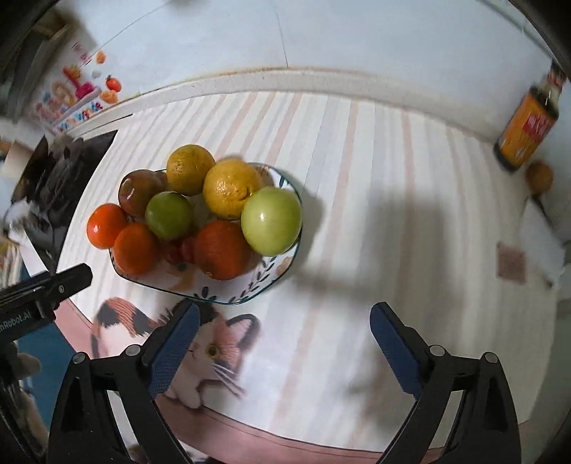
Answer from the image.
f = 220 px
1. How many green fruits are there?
Two.
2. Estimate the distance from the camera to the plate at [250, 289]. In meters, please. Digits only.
0.204
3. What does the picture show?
An open black gripper is over a table with a striped, cat-patterned cloth and a patterned white dish of assorted round fruits in red, green, yellow and brown.
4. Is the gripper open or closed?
It is open.
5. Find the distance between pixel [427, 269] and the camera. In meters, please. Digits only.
0.203
